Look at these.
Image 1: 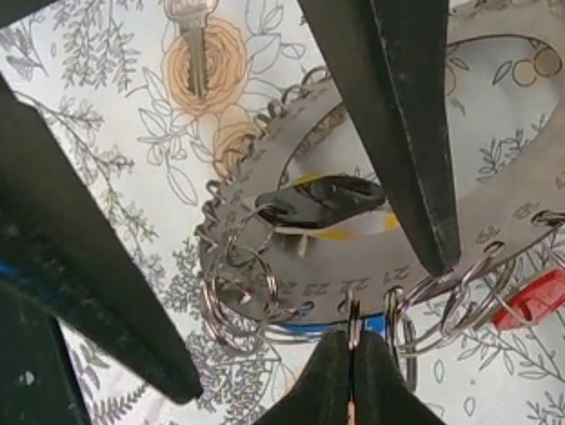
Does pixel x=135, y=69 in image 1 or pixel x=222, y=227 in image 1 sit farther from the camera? Pixel x=135, y=69 in image 1
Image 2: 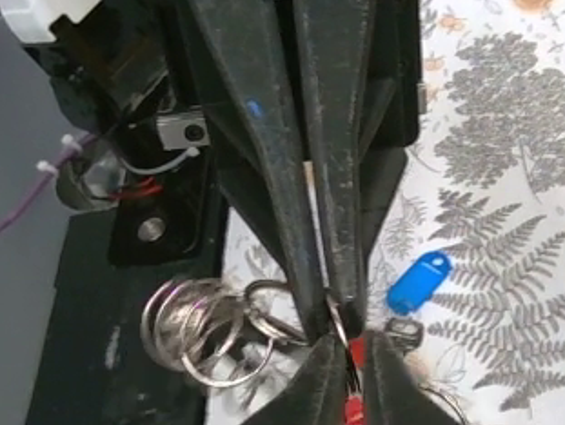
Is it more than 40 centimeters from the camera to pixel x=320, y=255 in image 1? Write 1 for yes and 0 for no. 0
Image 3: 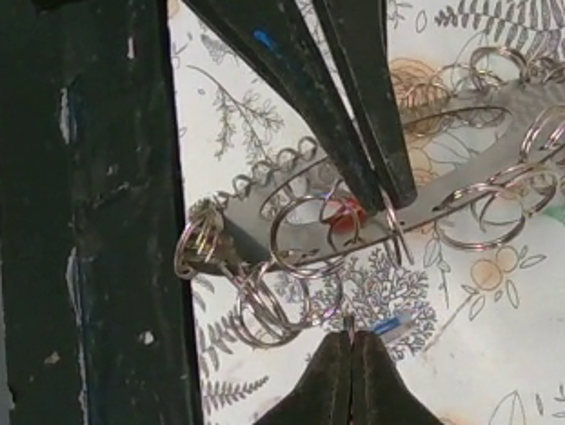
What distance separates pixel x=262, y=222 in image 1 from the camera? 19.4 centimeters
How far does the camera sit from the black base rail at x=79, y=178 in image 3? 38.7 centimeters
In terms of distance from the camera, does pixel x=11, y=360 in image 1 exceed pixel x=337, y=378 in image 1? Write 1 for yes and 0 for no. 1
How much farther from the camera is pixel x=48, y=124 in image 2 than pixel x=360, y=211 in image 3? 47.6 centimeters
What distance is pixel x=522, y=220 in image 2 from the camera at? 43.0 centimeters
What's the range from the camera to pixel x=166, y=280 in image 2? 49.7 centimeters
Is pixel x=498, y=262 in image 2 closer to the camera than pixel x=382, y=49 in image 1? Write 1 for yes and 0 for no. 0
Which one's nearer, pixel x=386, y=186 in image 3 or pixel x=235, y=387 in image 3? Pixel x=386, y=186 in image 3
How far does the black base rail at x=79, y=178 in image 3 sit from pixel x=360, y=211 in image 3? 25.0 centimeters
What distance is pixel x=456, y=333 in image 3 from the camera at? 27.1 centimeters
